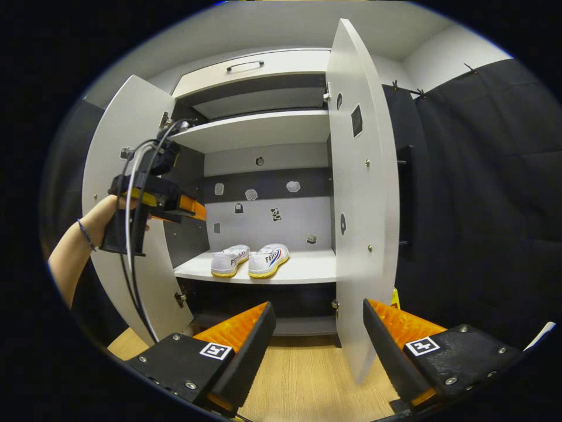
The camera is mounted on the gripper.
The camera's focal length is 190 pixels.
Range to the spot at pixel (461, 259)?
I'd say 21 in.

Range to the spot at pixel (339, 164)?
I'd say 12 in.

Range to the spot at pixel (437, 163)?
I'd say 26 in.

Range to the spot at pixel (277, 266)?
I'd say 19 in.

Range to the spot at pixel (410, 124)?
I'd say 27 in.

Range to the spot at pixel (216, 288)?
I'd say 29 in.

